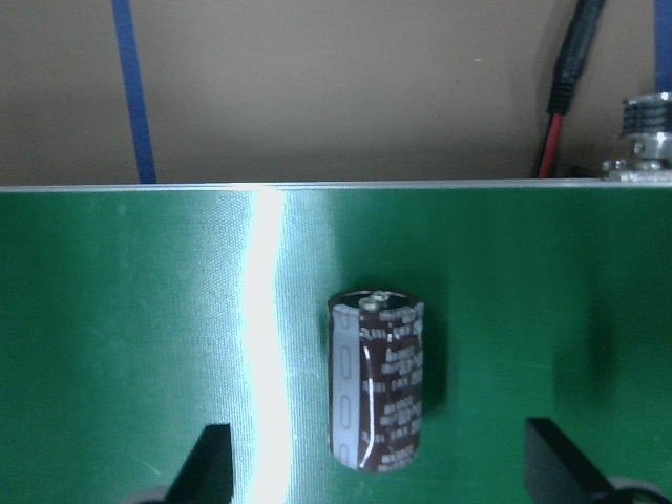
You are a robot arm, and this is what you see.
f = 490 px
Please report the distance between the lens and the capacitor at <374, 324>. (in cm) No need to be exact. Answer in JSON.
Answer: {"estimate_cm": 15}
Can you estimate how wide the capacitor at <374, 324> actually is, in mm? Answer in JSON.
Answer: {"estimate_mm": 30}
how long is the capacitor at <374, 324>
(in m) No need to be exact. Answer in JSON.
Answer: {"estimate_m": 0.06}
